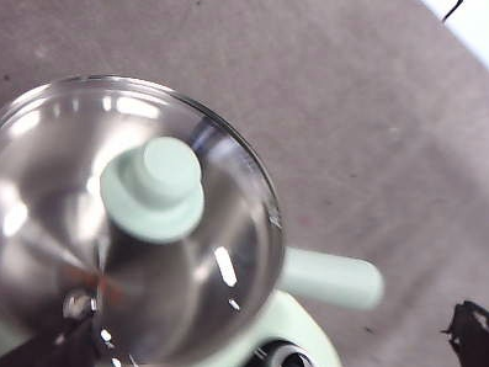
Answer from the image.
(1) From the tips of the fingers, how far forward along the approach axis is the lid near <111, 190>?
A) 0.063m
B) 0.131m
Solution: B)
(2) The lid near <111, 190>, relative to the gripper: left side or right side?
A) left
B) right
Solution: A)
